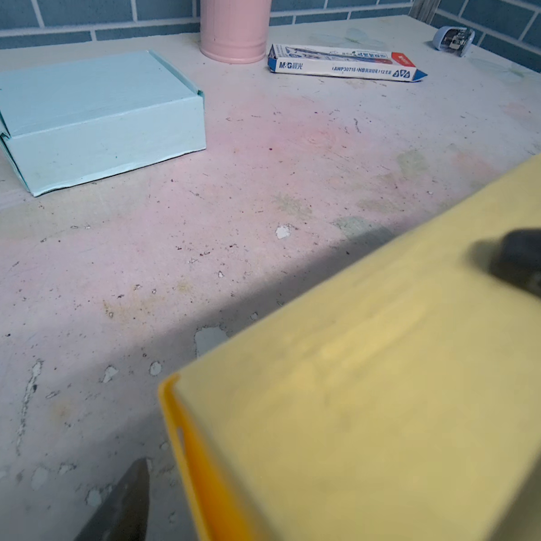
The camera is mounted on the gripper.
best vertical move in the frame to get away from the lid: down
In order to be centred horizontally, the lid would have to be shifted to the right.
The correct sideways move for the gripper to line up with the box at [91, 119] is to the left.
